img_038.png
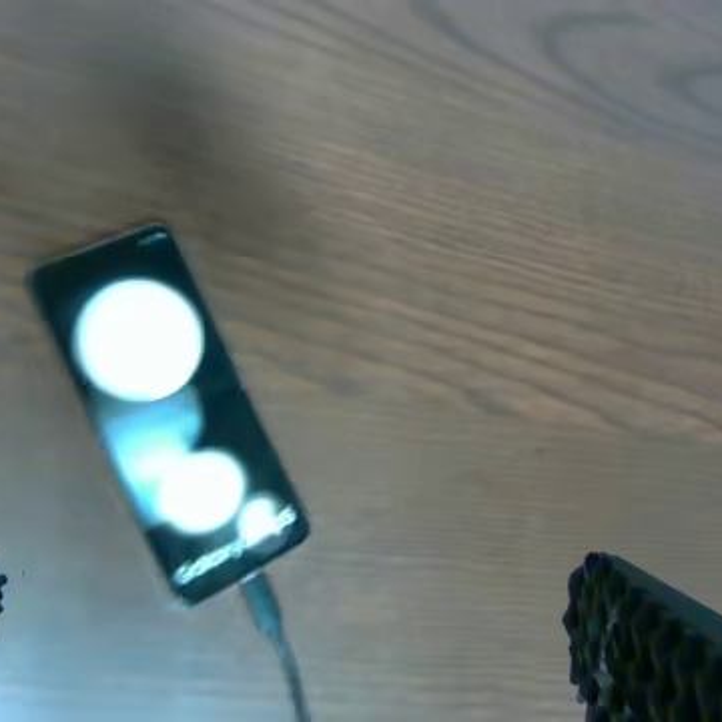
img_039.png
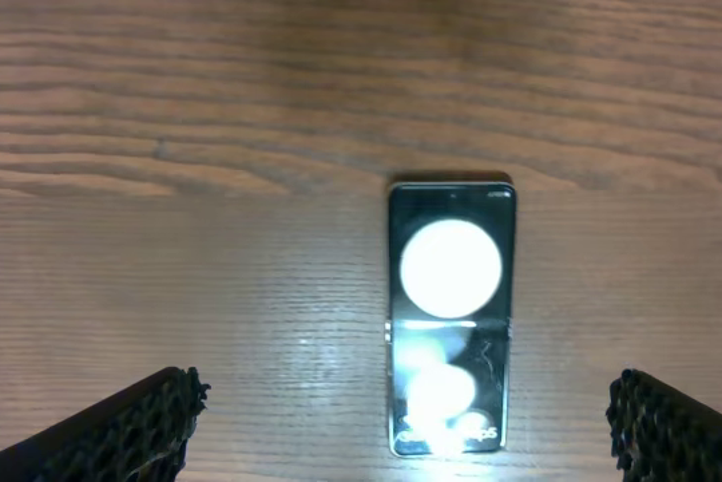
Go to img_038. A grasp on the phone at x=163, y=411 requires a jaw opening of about 66 mm.
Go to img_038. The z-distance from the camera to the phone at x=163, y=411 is 291 mm.
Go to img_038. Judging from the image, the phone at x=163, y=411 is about 163 mm long.
